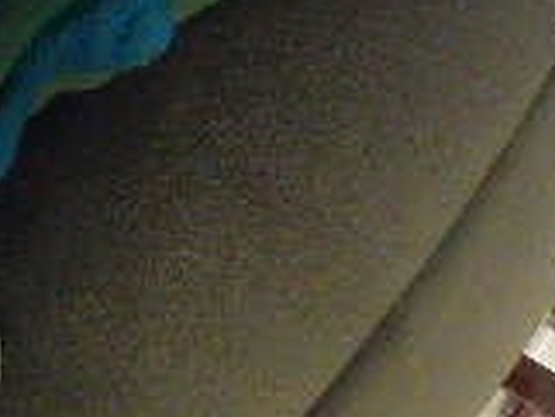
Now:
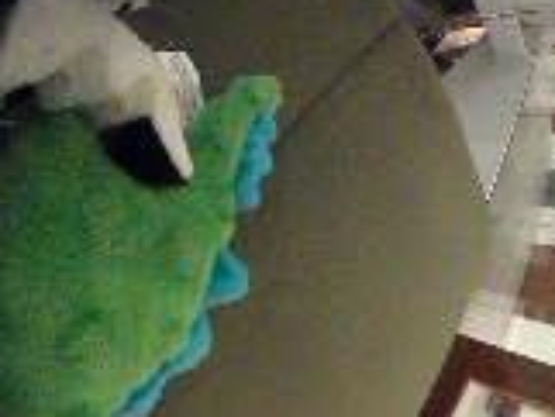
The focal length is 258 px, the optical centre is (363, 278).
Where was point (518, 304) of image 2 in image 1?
[552, 317]
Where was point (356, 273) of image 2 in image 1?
[487, 304]
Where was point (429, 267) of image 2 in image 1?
[525, 294]
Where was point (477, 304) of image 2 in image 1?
hidden
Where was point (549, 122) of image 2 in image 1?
out of view
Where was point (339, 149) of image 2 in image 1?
[513, 190]
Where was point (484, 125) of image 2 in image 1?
hidden
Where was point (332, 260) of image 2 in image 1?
[479, 294]
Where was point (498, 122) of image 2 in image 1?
out of view
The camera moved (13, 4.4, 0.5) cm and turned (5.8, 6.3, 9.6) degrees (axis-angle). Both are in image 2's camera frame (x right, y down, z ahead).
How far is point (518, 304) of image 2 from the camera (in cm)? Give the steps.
In image 1: (552, 317)
Lens distortion: too large to triangulate
Depth ≈ 210.8 cm
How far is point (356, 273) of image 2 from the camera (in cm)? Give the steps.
In image 1: (487, 304)
Lens distortion: too large to triangulate
Depth ≈ 29.8 cm
